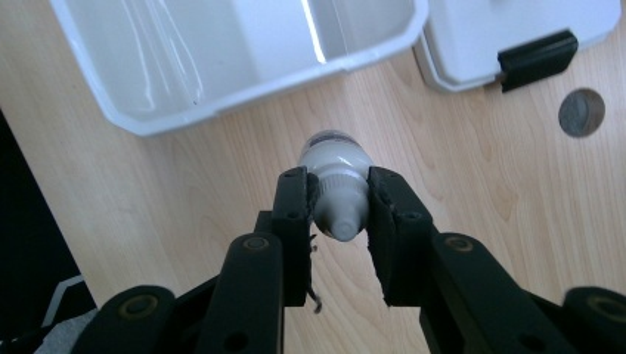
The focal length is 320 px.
**Question:** Say how far pixel (239,70) is from pixel (245,173). (Unit: centimeters) A rough figure will do.
**Answer:** 9

**Question:** Find a small white plastic bottle and give the pixel.
**Answer:** (335,177)

